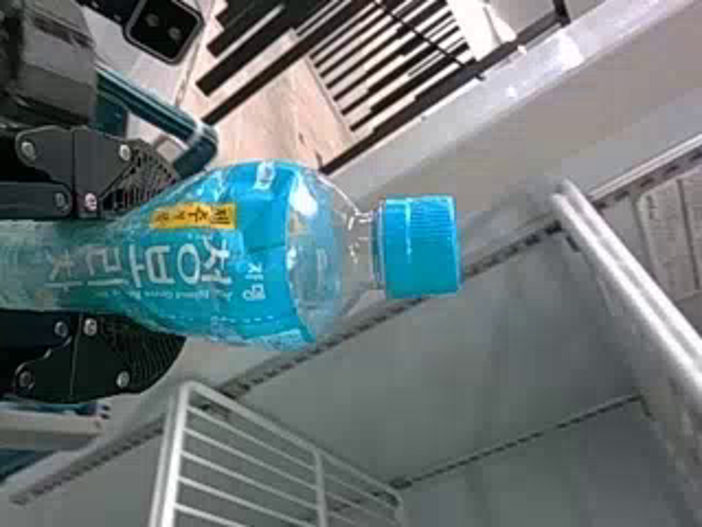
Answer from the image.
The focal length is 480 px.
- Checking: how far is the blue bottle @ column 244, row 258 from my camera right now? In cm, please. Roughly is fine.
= 11
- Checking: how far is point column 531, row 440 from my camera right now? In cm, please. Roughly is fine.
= 51
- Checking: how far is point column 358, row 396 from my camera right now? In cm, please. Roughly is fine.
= 41
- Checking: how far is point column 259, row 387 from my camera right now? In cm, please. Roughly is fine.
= 38
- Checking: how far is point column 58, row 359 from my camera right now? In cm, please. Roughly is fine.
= 12
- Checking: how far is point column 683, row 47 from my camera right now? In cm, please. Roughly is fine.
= 23
